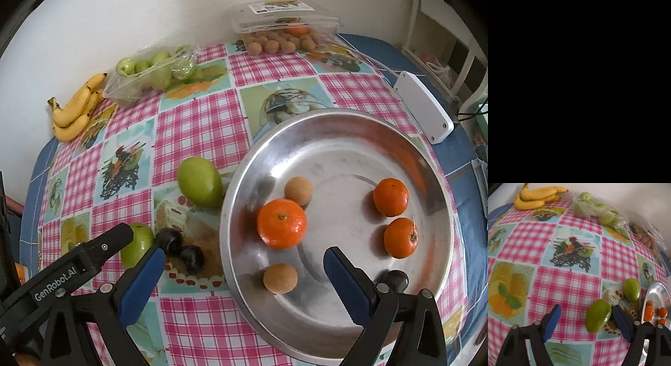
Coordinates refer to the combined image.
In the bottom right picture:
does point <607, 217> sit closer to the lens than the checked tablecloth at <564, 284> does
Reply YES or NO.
NO
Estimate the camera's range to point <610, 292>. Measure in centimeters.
16.3
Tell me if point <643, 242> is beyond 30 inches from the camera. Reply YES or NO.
NO
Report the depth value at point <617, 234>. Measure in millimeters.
242
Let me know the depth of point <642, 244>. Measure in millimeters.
281
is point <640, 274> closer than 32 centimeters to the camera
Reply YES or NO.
YES
